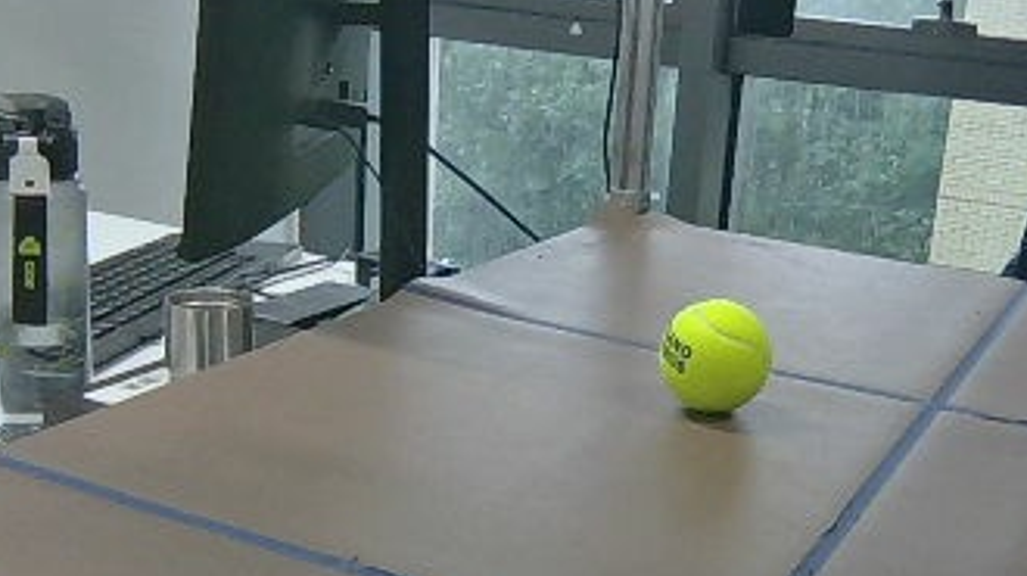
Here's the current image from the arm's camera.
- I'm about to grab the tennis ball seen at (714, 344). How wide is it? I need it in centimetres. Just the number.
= 6.5
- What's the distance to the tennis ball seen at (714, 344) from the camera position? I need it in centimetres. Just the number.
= 85.2
